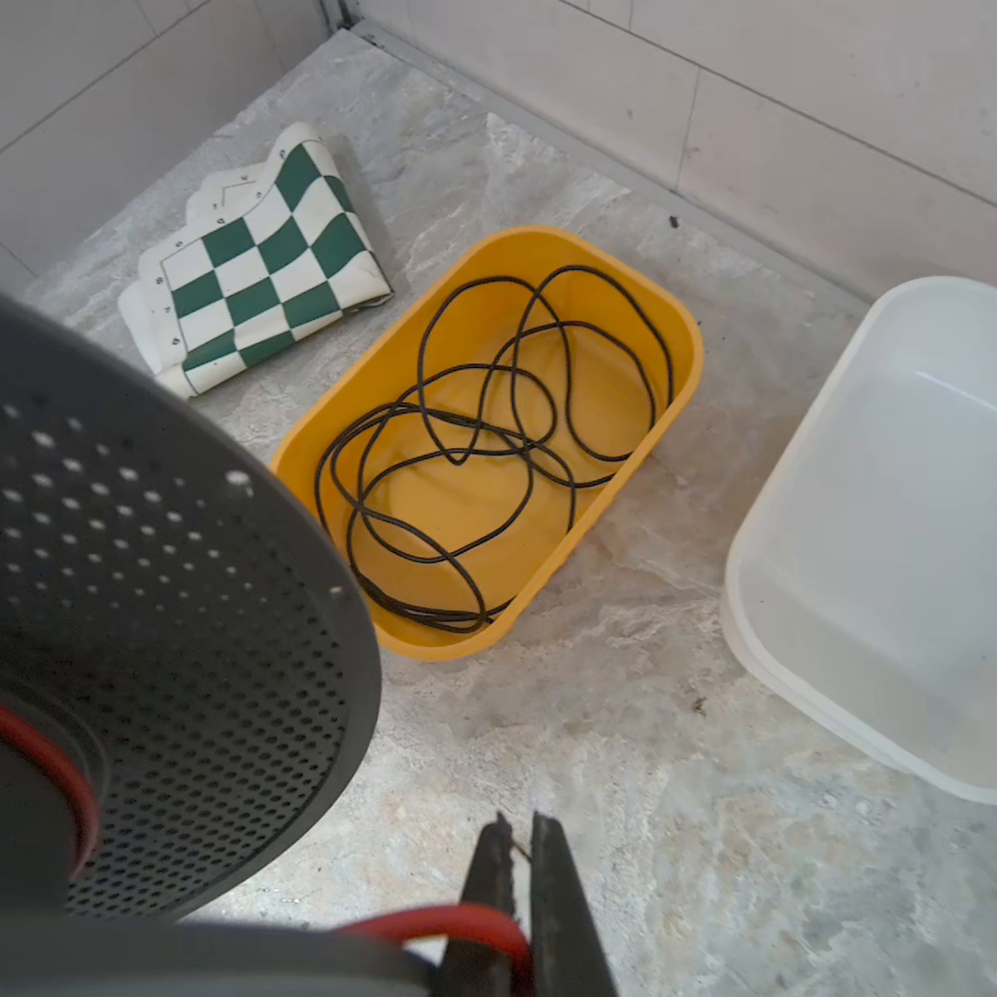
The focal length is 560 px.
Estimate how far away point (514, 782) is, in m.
0.31
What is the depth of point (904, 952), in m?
0.27
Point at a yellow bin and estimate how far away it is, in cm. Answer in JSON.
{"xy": [464, 500], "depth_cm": 36.0}
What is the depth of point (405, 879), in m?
0.30
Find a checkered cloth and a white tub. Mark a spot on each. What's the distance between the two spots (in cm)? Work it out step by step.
Checkered cloth: pixel (264, 272), depth ≈ 42.9 cm
White tub: pixel (950, 555), depth ≈ 32.5 cm
Offset across the image ≈ 49.1 cm
Depth offset = 42.9 − 32.5 = 10.4 cm
Straight-line distance = √(offset across the image² + depth offset²) = √(49.1² + 10.4²) = 50.2 cm
